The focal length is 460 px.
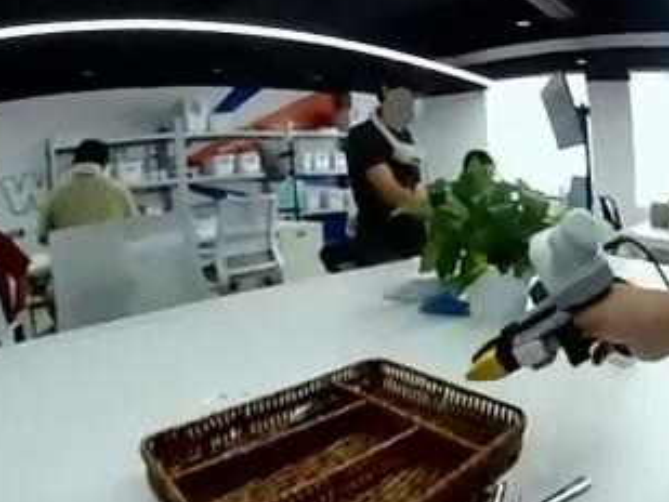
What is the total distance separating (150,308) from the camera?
4.128 ft

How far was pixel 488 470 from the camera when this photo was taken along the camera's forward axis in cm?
39.4

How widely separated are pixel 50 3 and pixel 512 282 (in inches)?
128.81

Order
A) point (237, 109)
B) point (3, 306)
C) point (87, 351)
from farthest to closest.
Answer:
point (237, 109) → point (3, 306) → point (87, 351)

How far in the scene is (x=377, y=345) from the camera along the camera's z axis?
2.714 feet

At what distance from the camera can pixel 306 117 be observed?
537.6cm

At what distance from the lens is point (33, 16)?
2468 millimetres

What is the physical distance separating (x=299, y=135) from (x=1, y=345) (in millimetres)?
4130

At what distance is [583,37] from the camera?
388.6cm

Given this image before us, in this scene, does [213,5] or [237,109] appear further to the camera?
[237,109]

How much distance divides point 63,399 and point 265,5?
3499 mm

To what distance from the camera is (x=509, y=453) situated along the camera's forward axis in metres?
0.42

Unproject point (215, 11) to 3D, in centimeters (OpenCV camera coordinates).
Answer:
(-87.2, -195.6, 324.2)

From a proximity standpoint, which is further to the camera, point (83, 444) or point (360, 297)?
point (360, 297)

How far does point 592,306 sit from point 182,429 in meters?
0.44

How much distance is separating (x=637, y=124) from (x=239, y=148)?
429.1cm

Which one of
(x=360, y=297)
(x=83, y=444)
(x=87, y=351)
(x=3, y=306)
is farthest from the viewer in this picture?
(x=3, y=306)

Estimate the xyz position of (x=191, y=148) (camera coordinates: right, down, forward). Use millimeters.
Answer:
(-1423, -1081, 4456)

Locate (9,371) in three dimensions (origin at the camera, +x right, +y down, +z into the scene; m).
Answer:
(-0.643, 0.223, 0.721)

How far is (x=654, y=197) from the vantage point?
152.61 inches

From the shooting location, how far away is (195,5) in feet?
10.03

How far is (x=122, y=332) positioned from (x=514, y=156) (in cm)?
502.4
